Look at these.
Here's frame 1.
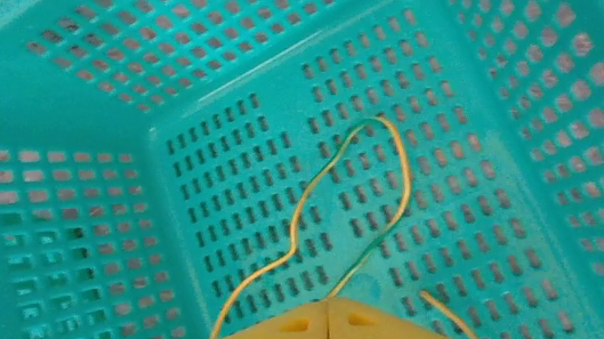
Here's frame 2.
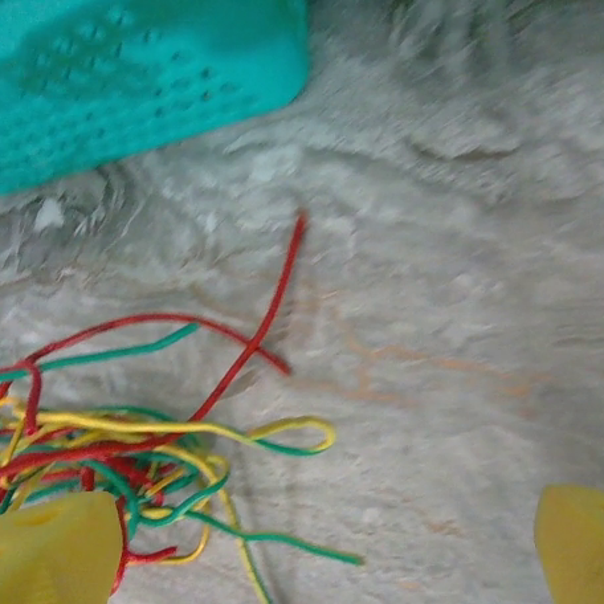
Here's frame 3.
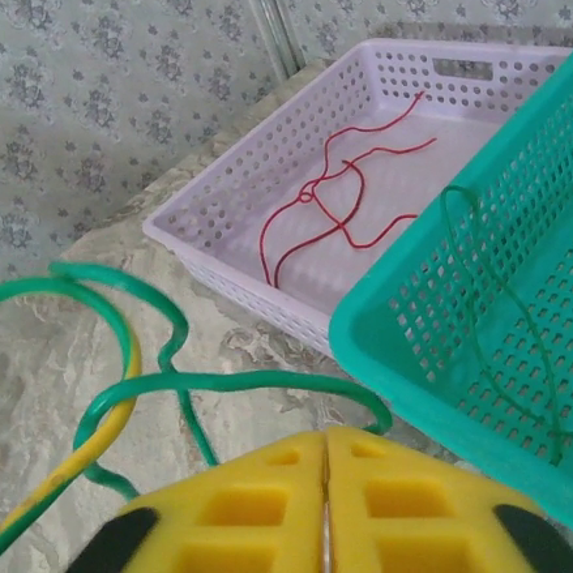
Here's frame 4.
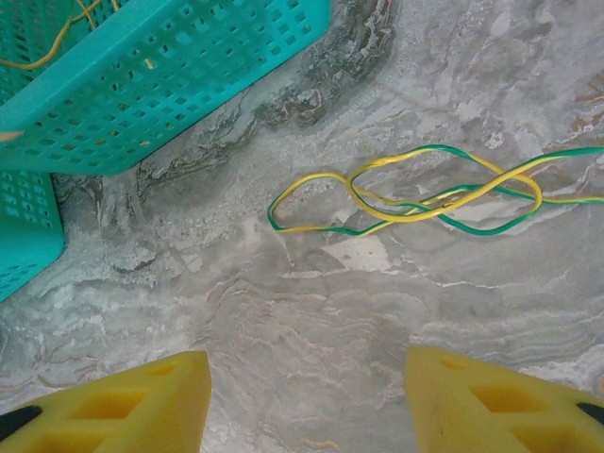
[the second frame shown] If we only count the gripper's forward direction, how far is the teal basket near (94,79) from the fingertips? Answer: Around 11.1 cm forward.
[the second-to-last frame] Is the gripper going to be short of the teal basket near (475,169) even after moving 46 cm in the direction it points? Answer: no
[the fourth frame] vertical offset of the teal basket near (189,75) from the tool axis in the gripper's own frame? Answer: Should be 6.1 cm up.
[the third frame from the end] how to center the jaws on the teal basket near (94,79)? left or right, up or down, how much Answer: About 7.3 cm left and 7.1 cm up.
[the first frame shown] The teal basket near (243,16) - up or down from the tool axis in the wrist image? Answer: Nudge it up.
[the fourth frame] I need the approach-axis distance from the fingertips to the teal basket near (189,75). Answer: The teal basket near (189,75): 14.8 cm.
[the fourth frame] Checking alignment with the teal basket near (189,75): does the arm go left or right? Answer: Left!
